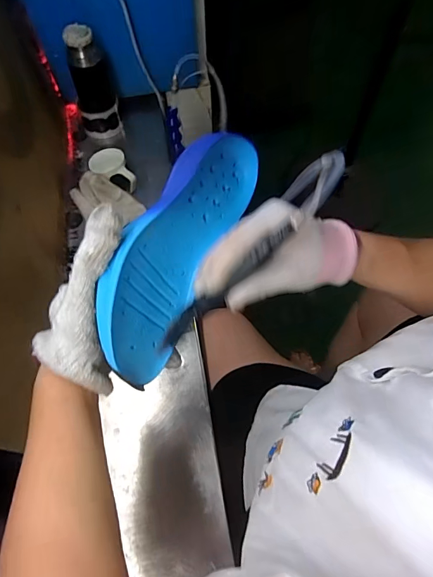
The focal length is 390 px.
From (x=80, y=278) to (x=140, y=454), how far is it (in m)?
0.312

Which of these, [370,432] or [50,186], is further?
[50,186]

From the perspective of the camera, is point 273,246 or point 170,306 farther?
point 170,306

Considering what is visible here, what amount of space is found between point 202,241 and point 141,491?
0.330 meters

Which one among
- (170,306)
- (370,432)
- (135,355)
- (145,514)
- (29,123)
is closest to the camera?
(370,432)

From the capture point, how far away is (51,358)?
293 mm

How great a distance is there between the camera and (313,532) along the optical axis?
0.199 meters

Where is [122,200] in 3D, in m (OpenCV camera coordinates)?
(-0.166, -0.156, 0.689)

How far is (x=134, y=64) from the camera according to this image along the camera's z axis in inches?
34.09

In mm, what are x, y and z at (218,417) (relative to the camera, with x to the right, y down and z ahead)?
(3, 181, 547)

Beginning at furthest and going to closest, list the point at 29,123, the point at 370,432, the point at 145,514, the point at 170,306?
the point at 29,123
the point at 145,514
the point at 170,306
the point at 370,432

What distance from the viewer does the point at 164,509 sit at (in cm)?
48.5

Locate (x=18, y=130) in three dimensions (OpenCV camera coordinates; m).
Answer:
(-0.290, -0.231, 0.570)

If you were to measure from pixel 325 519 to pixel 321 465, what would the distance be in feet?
0.099

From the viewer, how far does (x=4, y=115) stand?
0.533 meters

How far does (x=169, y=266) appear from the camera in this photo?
35.9 cm

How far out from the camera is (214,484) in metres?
0.499

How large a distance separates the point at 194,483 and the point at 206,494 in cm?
2.0

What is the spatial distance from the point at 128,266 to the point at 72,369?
0.300 feet

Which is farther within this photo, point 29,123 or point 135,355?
point 29,123

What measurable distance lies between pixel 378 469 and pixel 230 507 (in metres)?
0.358

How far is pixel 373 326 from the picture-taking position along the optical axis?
66.9cm

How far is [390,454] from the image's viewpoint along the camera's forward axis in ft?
0.606
